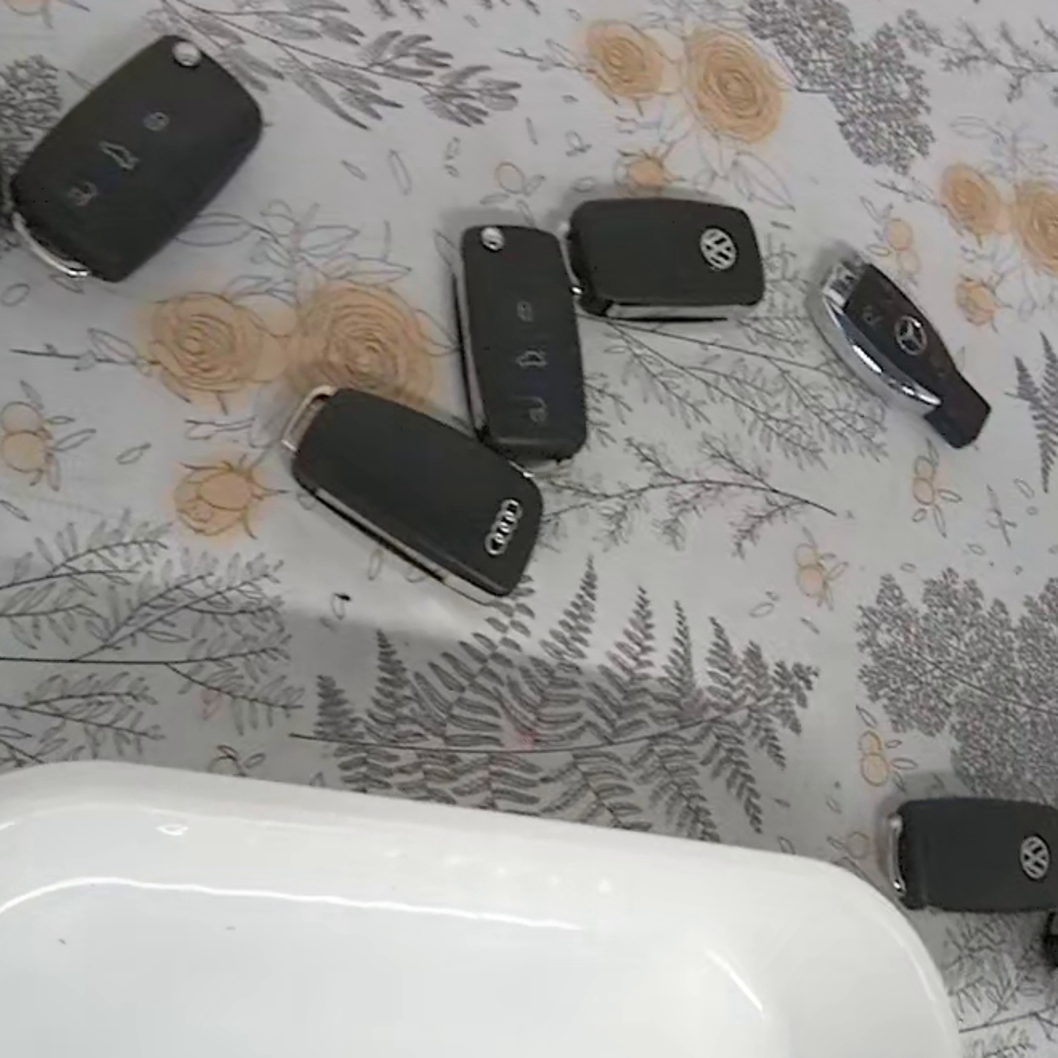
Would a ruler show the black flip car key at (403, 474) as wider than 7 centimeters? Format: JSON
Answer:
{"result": false}
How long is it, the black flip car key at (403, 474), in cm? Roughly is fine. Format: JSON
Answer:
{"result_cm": 7}
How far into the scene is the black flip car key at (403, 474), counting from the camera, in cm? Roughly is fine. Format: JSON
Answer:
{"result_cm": 28}
